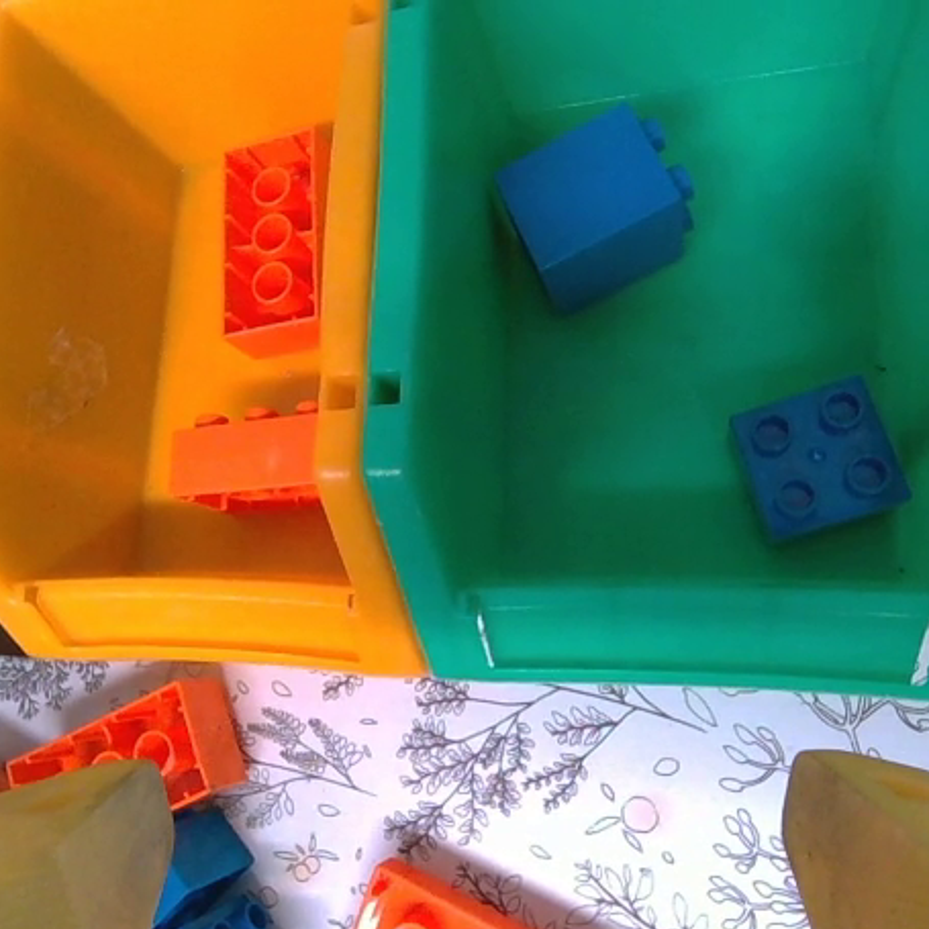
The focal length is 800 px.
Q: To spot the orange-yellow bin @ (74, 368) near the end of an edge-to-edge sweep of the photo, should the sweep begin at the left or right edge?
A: right
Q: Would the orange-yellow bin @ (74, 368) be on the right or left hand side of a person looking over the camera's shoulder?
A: left
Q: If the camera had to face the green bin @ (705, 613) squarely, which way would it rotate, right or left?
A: right
